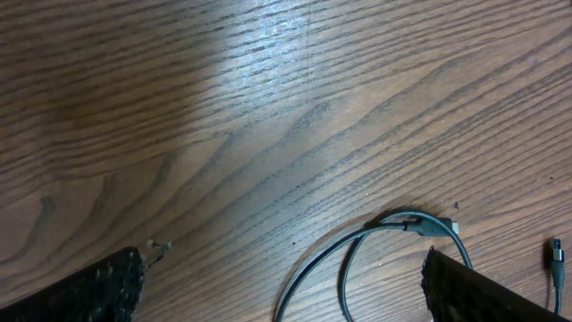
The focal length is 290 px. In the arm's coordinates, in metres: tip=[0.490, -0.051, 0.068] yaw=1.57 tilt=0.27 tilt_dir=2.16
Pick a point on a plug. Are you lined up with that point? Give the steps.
Plug: at (422, 226)
Where the gripper would land: (255, 182)
Gap right in the image ≈ 0.112 m
Gap up in the image ≈ -0.040 m
Image right, in the arm's axes = (cos(yaw), sin(yaw)) = (cos(1.57), sin(1.57)) = (0.001, 1.000)
Image up, in the arm's axes = (-sin(yaw), cos(yaw)) = (-1.000, 0.001)
Move = gap right × image right + gap up × image up = 0.112 × (0.001, 1.000) + (-0.040) × (-1.000, 0.001) = (0.040, 0.112) m
Goal = tip + move = (0.490, -0.051) + (0.040, 0.112) = (0.530, 0.061) m
Length of the move = √(0.040² + 0.112²) = 0.119 m
Lined up (within 0.02 m)? 0.119 ≥ 0.02, so no
